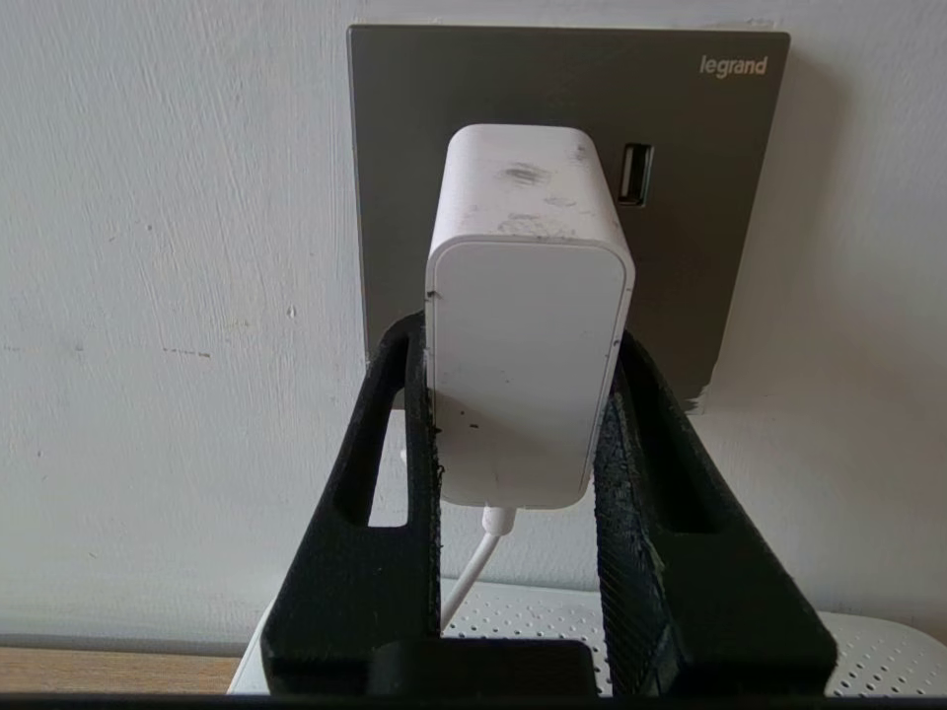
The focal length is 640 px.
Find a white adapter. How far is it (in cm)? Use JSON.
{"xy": [527, 325], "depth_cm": 10.0}
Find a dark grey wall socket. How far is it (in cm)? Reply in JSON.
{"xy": [707, 197], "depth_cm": 14.1}
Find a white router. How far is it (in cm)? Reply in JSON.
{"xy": [881, 657], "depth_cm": 18.2}
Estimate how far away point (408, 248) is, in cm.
15.0
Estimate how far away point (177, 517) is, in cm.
20.5
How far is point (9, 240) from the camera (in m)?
0.163
